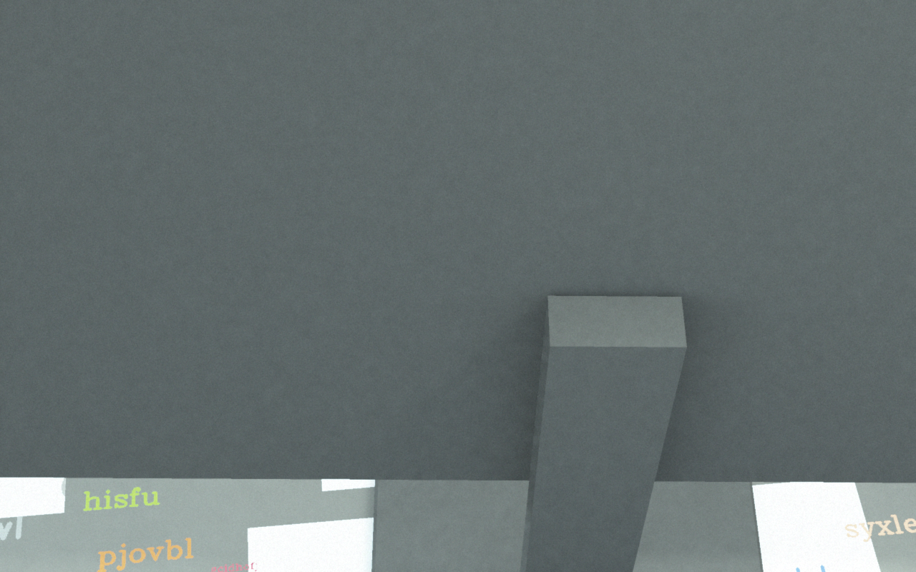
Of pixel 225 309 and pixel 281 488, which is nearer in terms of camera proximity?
pixel 225 309

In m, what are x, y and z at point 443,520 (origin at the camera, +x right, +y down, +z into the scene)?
(-0.008, 0.134, 0.851)

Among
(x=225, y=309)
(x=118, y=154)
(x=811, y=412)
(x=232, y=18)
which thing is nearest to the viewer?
(x=232, y=18)

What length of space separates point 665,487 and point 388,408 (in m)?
0.24

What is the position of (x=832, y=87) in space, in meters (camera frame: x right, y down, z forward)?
(0.130, -0.069, 0.516)

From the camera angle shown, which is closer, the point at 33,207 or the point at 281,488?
the point at 33,207

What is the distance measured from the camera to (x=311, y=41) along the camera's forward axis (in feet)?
1.64

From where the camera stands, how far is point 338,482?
34.51 inches

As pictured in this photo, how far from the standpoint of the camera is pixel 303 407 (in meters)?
0.69

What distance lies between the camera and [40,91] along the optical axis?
0.52m

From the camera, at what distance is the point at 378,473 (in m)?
0.74

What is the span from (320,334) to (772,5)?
249 millimetres

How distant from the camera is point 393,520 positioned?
851 millimetres

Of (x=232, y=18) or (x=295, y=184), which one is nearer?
(x=232, y=18)

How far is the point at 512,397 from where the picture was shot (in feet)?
2.23

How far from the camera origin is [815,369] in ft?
2.17

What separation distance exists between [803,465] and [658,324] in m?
0.17

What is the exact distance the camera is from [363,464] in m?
0.73

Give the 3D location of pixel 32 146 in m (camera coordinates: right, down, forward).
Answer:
(-0.154, -0.051, 0.541)

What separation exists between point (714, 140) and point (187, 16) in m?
0.19

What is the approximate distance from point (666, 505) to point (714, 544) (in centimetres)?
3.5

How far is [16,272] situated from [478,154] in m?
0.20

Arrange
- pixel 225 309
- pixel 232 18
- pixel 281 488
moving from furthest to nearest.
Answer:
pixel 281 488 > pixel 225 309 > pixel 232 18
